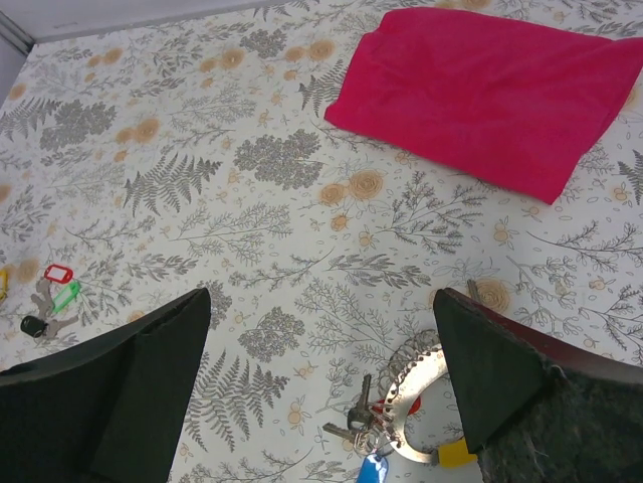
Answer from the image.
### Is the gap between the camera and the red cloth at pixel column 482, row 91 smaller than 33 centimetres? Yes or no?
No.

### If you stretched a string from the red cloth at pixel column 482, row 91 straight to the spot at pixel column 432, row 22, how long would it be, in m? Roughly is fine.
Roughly 0.12 metres.

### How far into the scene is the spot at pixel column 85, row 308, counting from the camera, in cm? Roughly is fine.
Roughly 50 centimetres.

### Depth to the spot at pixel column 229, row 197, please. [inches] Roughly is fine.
Roughly 20 inches.

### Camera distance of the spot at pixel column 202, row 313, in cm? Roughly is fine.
Roughly 14 centimetres.

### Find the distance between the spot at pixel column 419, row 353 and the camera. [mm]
Roughly 373 millimetres.

